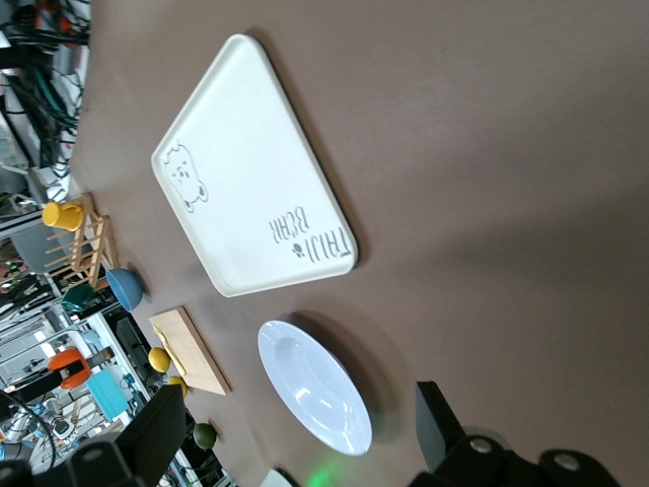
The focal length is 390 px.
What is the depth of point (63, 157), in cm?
111.1
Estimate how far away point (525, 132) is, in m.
0.25
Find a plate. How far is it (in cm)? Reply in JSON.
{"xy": [309, 379], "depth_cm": 59.4}
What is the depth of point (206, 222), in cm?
62.7
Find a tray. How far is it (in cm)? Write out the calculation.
Position in the image: (241, 182)
Endpoints: (197, 86), (291, 283)
Span in pixels = √((291 − 197)² + (283 − 86)²) = 218 px
True span ≈ 26.7 cm
Distance from the camera = focal length × true span ÷ span in pixels = 390 × 26.7 ÷ 218 = 47.8 cm
